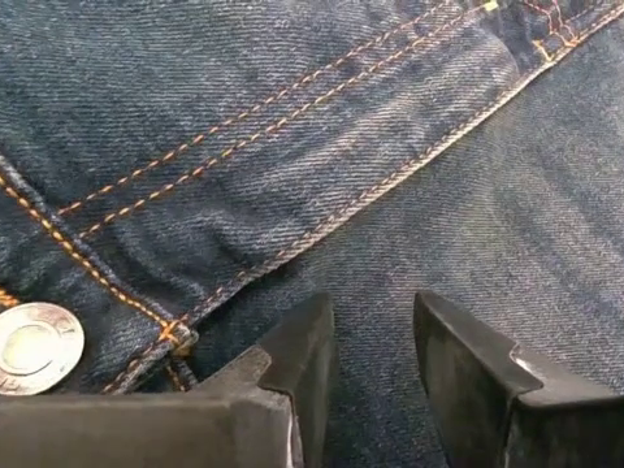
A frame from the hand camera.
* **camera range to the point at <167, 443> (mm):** 37
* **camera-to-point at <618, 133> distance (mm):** 147
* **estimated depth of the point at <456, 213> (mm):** 127
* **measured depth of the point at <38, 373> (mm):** 88
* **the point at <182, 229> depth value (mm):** 104
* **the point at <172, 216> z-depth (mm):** 105
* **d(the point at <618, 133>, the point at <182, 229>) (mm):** 153
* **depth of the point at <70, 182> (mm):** 102
